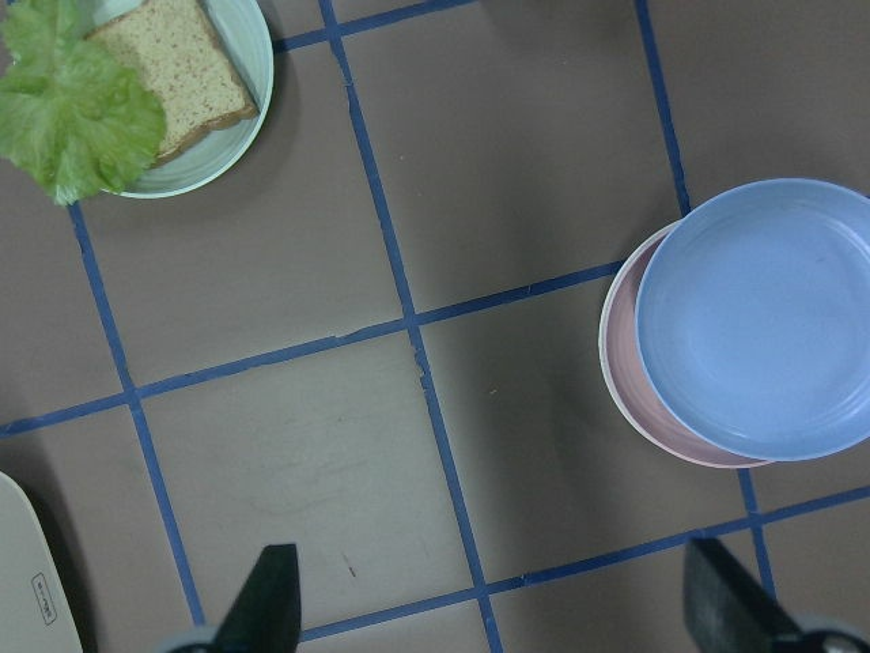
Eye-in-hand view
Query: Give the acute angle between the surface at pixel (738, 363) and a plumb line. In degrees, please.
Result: 88
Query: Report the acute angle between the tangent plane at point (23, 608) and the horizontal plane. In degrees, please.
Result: 75
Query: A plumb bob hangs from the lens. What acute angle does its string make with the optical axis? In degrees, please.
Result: 4
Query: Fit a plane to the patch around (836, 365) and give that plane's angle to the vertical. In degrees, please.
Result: 42
